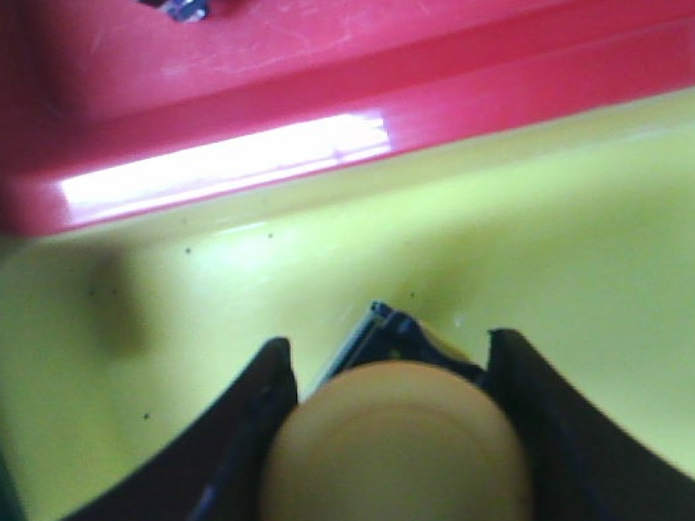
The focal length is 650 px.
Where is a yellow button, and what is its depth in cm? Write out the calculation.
Position in the image: (398, 454)
Edges: (272, 450), (522, 450)
Size in the image = 522 - 272 = 250 px
True size ≈ 3.4 cm
Depth = focal length × true size / size in the image = 650 × 3.4 / 250 = 8.8 cm
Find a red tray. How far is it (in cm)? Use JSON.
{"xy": [497, 39], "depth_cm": 14.9}
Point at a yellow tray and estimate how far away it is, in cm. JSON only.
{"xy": [656, 250], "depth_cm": 17.0}
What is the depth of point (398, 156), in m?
0.141
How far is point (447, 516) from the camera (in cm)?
8.3
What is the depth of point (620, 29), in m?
0.134
